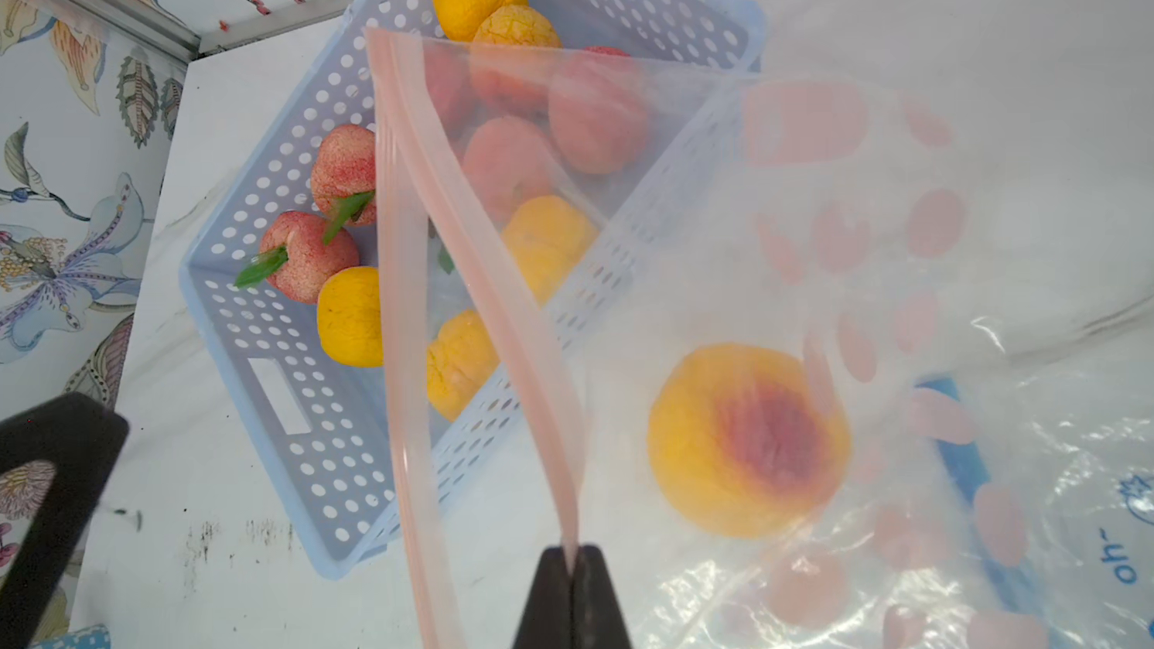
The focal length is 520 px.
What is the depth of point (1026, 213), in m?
0.243
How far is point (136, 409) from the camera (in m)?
0.501
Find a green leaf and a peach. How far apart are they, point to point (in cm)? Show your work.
Green leaf: pixel (268, 261), depth ~ 36.3 cm
Peach: pixel (345, 174), depth ~ 35.1 cm
Offset in the image plane ~ 8.0 cm
Depth offset = 36.3 - 35.1 = 1.2 cm
Distance = sqrt(offset in the image plane**2 + depth offset**2) = sqrt(8.0**2 + 1.2**2) = 8.1 cm
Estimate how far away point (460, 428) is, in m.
0.254
